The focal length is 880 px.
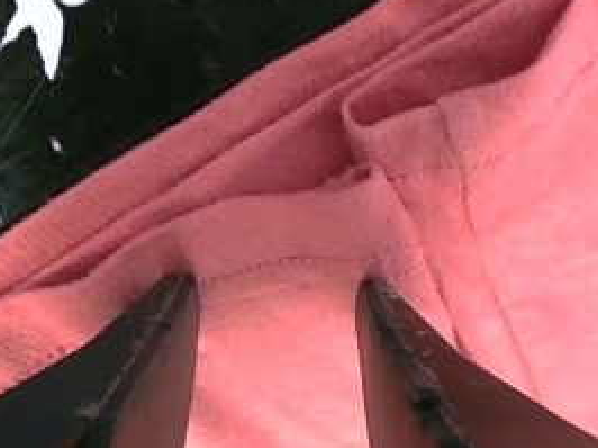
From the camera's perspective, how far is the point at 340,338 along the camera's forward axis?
16.2cm

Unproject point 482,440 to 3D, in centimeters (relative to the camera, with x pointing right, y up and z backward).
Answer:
(1.7, -2.0, -8.4)

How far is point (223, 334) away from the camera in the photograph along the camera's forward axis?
0.156m

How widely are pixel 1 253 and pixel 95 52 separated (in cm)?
3.6

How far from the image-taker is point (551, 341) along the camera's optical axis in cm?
17.9

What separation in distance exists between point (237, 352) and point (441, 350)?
5.6cm

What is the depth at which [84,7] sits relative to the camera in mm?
128

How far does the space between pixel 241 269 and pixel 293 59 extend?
3.6cm

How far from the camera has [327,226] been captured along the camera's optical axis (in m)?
0.147

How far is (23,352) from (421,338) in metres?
0.068

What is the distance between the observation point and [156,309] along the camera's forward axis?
0.127m

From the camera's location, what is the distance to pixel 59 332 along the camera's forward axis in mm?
145

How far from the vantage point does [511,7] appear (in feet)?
0.464

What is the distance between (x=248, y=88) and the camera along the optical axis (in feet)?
0.456

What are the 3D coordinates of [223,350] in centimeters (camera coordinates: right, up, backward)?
(-1.4, -2.2, -15.8)

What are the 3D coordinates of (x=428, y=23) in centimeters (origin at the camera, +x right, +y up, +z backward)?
(2.1, 3.2, -14.2)

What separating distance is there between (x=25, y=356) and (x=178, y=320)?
1.21 inches
